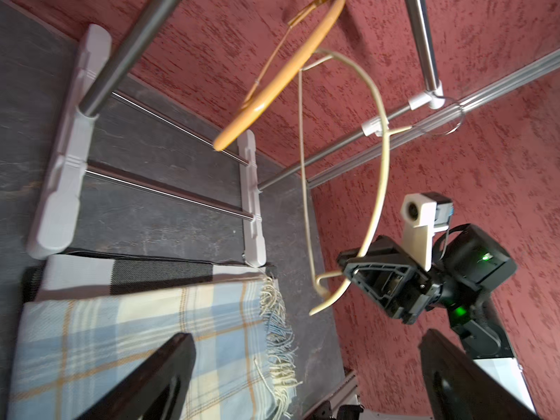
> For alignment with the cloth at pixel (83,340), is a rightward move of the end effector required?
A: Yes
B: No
B
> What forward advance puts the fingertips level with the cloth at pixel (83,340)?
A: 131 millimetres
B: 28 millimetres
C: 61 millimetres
A
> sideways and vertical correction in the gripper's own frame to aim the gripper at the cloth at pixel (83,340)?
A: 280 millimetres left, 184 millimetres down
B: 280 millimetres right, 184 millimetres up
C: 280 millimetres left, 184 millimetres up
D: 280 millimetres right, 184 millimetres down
A
